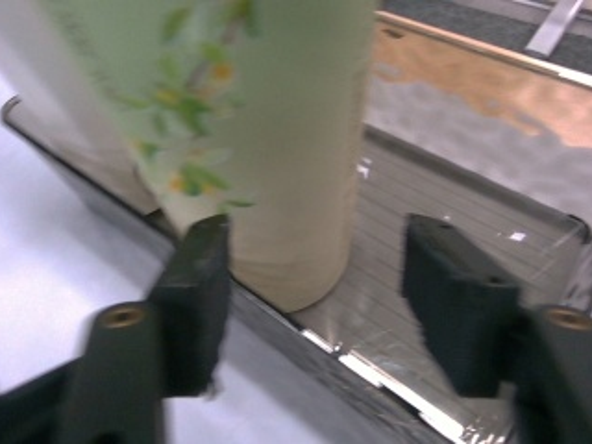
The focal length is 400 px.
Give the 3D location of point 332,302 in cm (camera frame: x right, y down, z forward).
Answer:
(1.8, 4.1, 20.6)

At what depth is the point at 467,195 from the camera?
0.760 ft

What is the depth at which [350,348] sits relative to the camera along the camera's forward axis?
19.4 centimetres

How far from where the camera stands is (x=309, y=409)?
181 millimetres

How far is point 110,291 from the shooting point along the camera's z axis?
21.7 centimetres

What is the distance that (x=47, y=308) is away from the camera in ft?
0.703

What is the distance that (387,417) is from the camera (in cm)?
14.1

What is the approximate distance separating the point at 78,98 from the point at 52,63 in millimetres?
17

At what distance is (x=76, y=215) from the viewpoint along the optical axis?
0.800ft

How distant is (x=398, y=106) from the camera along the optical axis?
238mm

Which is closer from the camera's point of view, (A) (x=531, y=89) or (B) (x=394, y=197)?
(A) (x=531, y=89)

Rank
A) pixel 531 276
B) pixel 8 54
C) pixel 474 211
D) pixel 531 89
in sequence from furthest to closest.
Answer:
1. pixel 474 211
2. pixel 531 276
3. pixel 531 89
4. pixel 8 54

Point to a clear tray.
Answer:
(467, 211)

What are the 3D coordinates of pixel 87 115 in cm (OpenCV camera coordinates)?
(-8.9, -4.5, 16.7)

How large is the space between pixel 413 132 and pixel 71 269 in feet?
0.711

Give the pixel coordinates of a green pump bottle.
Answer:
(261, 139)

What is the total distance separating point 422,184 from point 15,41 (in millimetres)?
204

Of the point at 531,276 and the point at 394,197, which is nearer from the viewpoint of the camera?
the point at 531,276

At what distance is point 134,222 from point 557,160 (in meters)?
0.203
